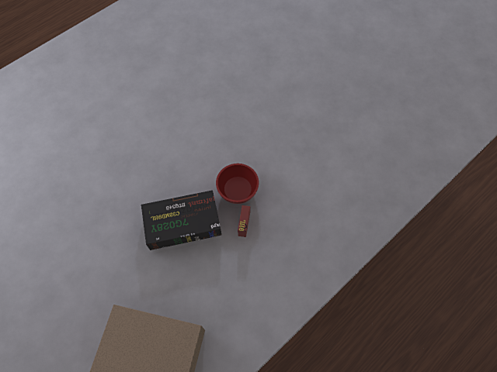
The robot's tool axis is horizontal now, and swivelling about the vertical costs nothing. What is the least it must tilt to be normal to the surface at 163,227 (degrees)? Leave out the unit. 90
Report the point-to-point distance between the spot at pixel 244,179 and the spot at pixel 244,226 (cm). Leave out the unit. 12.1
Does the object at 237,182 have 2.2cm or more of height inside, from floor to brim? yes
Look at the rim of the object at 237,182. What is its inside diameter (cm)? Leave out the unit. 8.1
